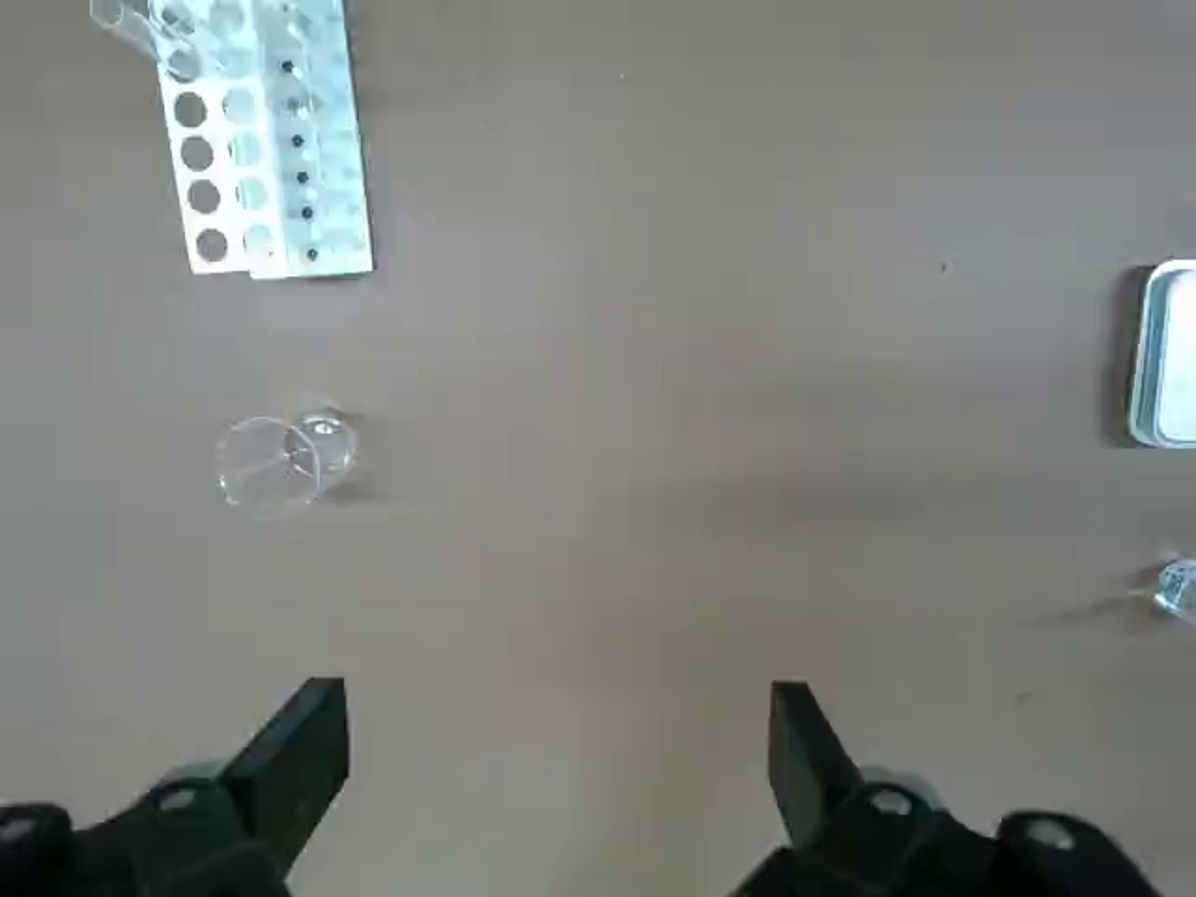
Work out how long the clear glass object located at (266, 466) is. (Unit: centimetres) 12.5 cm.
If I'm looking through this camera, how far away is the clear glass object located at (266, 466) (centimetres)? 62.6 cm.
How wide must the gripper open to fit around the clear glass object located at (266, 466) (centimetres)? 7.8 cm.
